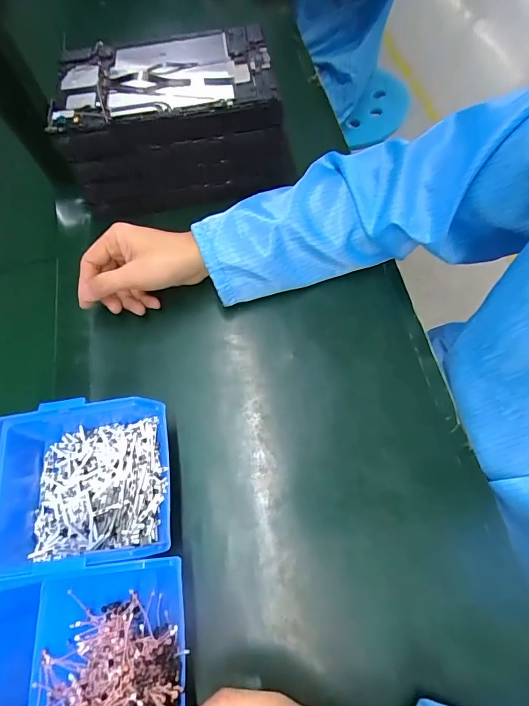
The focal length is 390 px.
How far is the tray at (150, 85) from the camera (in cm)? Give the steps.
Opposite edges: (48, 116), (273, 73)
Actual size ≈ 26.7 cm
Apparent size = sqrt((273 - 48)^2 + (116 - 73)^2) = 229 px
Depth = focal length * actual size / apparent size = 390 * 26.7 / 229 = 45.5 cm
